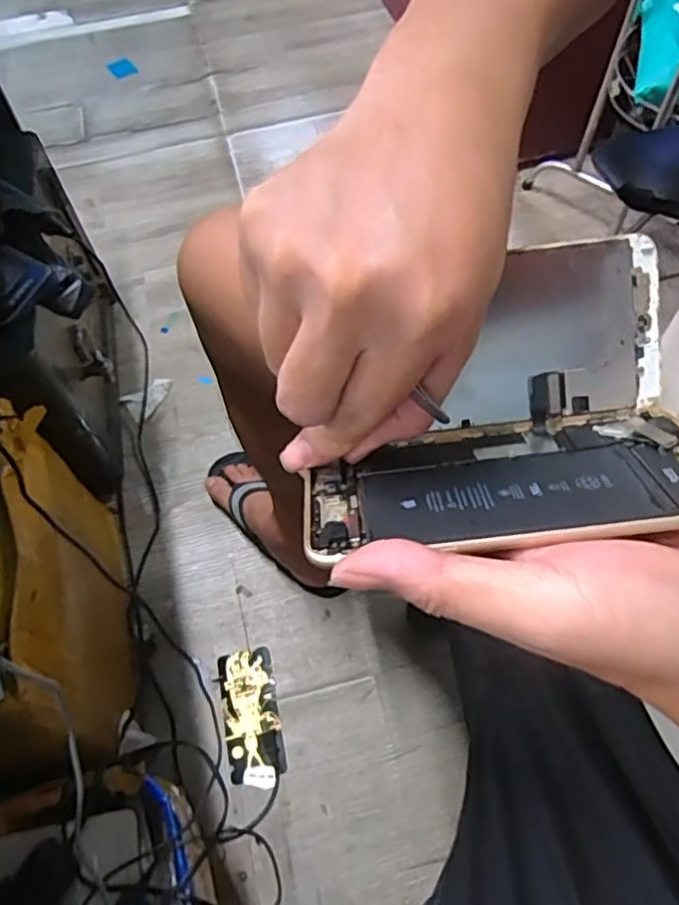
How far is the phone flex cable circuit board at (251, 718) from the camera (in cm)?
82.3
